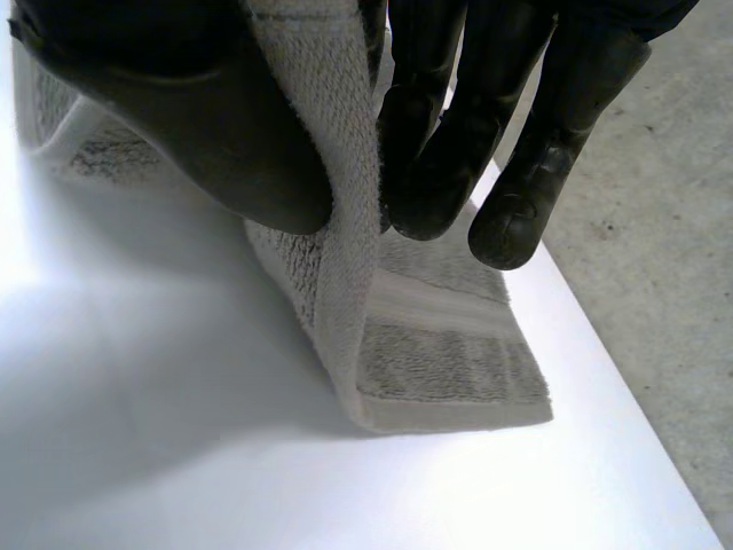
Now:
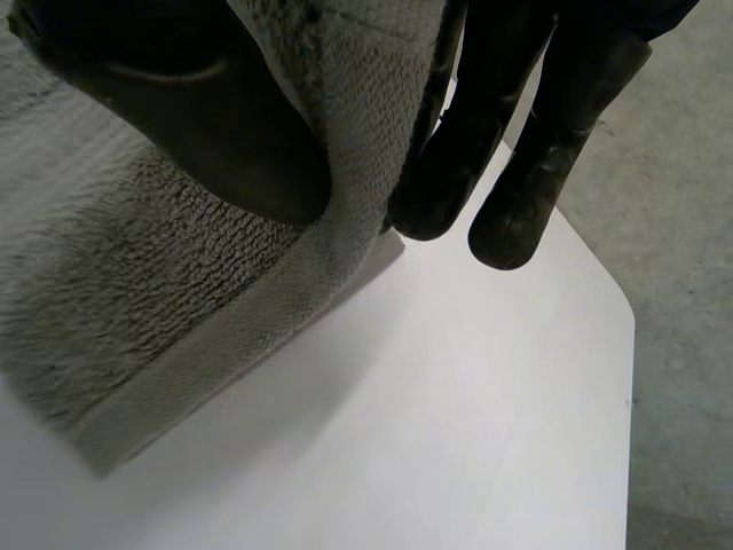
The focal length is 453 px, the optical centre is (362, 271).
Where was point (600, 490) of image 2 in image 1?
out of view
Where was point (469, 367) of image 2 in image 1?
out of view
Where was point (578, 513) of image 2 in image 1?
out of view
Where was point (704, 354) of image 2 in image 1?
out of view
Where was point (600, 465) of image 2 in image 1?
out of view
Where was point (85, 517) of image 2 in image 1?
out of view
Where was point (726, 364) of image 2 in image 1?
out of view
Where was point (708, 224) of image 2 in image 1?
out of view
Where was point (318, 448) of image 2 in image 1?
out of view
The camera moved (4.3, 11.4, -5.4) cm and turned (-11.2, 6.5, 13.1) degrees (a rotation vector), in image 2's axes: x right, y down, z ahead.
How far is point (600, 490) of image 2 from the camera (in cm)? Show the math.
Same point in image 1: out of view, so can't triangulate
Estimated depth ≈ 34.3 cm
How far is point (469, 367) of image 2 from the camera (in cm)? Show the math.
Same point in image 1: out of view, so can't triangulate
Estimated depth ≈ 30.0 cm
